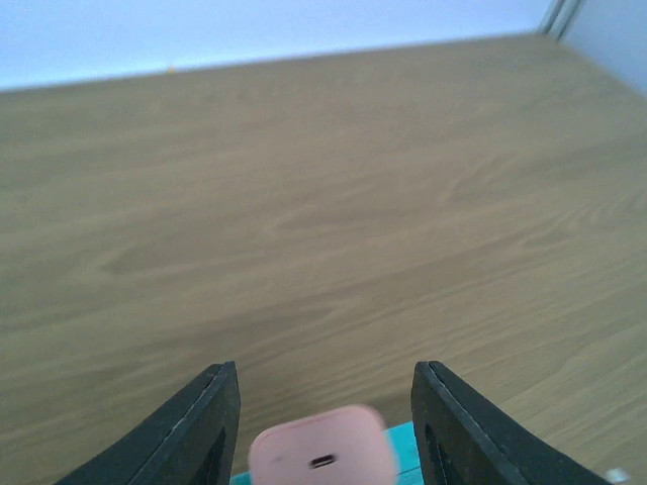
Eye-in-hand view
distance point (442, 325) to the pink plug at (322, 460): 13.8 centimeters
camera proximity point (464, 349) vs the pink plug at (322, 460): the pink plug at (322, 460)
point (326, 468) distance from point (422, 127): 31.6 centimeters
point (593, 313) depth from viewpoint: 25.1 centimeters
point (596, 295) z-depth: 25.9 centimeters
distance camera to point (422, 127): 36.4 centimeters
